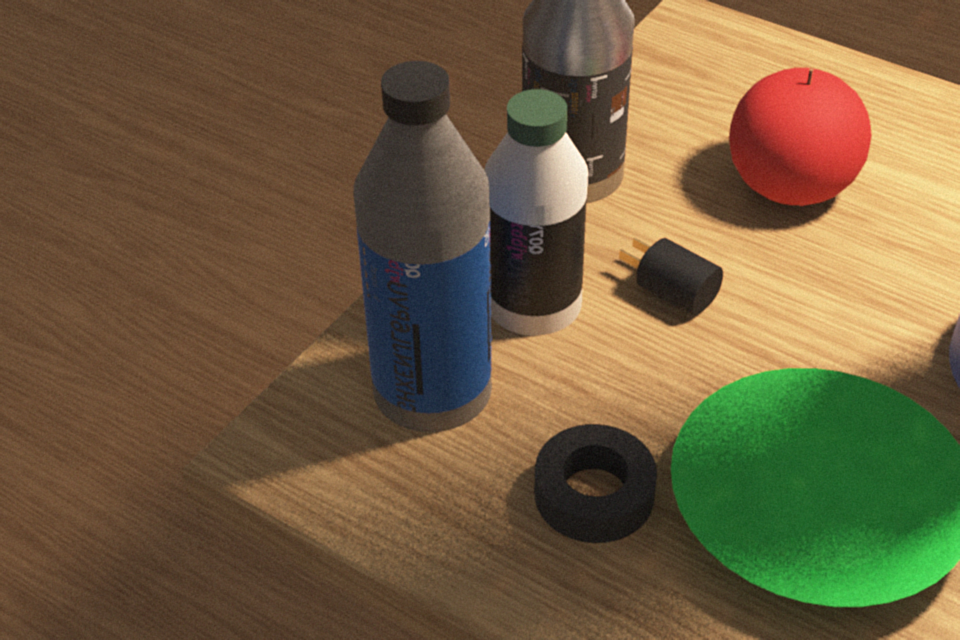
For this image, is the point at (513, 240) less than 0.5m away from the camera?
no
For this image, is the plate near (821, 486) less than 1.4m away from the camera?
yes
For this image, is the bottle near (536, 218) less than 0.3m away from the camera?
no
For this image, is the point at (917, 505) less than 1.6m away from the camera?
yes
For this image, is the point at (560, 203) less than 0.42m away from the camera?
no
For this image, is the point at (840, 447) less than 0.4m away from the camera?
no
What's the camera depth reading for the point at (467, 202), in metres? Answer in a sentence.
The depth is 0.672m.
